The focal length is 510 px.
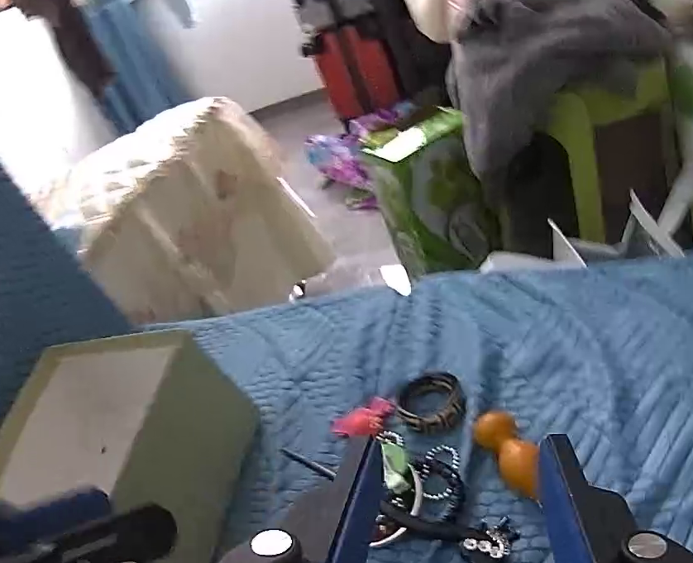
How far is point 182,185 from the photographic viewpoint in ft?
2.59

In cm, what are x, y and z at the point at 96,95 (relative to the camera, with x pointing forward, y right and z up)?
(169.4, -99.0, 70.8)

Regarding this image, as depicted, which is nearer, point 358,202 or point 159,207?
point 159,207

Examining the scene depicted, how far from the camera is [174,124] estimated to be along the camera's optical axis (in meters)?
0.85

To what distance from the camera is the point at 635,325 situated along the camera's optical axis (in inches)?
13.25

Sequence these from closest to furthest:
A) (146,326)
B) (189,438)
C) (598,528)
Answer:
(598,528), (189,438), (146,326)

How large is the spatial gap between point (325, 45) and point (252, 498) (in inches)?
61.47

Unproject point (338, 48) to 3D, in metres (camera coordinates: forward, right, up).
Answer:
(1.592, -0.057, 0.782)

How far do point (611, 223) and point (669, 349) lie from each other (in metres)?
0.44

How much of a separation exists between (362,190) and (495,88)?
0.87m

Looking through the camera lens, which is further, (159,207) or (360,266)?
(360,266)

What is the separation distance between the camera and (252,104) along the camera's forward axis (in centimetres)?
253.4

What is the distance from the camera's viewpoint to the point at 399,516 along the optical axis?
11.23 inches

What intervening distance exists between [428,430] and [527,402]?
72mm

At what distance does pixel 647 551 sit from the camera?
62 millimetres

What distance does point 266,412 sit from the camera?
1.388 feet

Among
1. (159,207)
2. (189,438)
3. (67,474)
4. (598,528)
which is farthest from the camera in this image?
(159,207)

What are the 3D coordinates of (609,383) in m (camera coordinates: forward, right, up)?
(0.310, 0.178, -0.069)

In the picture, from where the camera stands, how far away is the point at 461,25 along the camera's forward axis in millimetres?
714

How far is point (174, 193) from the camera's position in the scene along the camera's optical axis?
0.77 m

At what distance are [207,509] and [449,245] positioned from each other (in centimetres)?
72.6

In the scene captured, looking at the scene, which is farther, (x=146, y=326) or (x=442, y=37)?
(x=442, y=37)

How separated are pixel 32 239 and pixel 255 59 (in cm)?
212.6
